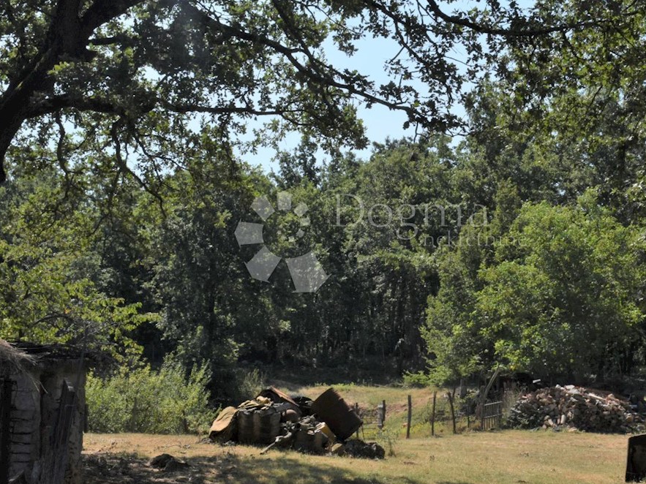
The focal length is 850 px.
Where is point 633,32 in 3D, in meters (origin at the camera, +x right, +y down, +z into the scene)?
(4.64, -3.14, 12.42)

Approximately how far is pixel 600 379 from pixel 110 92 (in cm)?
2900

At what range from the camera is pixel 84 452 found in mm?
15538

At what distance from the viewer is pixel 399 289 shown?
199 feet

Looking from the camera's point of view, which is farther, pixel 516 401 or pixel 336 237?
pixel 336 237

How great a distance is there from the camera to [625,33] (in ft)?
40.1

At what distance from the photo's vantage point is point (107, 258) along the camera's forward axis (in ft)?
174

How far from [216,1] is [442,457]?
1021cm

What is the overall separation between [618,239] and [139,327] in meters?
32.2

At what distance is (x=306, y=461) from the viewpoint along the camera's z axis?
15518mm

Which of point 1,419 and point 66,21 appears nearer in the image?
point 1,419

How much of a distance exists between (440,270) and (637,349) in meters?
14.8

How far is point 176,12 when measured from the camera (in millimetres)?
11565

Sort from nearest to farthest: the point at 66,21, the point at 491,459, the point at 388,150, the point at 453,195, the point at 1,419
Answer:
the point at 1,419 < the point at 66,21 < the point at 491,459 < the point at 453,195 < the point at 388,150

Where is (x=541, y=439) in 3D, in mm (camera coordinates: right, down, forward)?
(5928, 5367, 22731)

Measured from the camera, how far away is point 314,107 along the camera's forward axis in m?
13.6

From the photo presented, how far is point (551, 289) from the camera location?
30.6 metres

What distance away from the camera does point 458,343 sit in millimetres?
37429

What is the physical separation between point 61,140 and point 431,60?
285 inches

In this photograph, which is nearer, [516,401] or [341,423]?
[341,423]

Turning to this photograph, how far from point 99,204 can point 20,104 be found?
5.26 metres

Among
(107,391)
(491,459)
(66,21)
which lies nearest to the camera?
(66,21)

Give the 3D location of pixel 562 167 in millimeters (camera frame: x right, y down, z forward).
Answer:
(15115, -4730, 52562)
